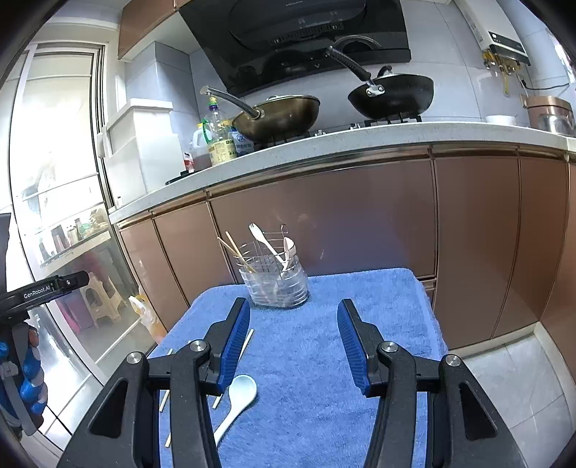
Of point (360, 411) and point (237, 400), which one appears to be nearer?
point (360, 411)

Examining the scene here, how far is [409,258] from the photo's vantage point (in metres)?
0.485

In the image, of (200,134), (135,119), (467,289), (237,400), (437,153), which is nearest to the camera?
(237,400)

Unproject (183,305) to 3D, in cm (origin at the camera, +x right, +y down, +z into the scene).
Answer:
(-40.2, 27.0, 75.9)

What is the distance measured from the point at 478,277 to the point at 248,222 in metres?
0.653

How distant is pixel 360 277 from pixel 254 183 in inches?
13.26

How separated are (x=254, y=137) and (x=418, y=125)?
0.544 m

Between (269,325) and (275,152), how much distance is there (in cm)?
36.9

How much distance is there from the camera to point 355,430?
7.05 inches

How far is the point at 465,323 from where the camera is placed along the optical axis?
1.616 ft

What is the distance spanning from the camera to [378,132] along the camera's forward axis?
0.401m

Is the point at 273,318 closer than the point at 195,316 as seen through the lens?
Yes

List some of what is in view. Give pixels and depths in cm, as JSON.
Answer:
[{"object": "white spoon", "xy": [237, 397], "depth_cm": 25.6}]

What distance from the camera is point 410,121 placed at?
615 millimetres

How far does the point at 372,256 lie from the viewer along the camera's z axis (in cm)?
51.0

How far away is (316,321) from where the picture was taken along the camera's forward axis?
399mm

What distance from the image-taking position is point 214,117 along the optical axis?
0.726 meters

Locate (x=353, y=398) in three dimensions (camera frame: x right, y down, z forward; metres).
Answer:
(0.086, 0.216, 0.227)
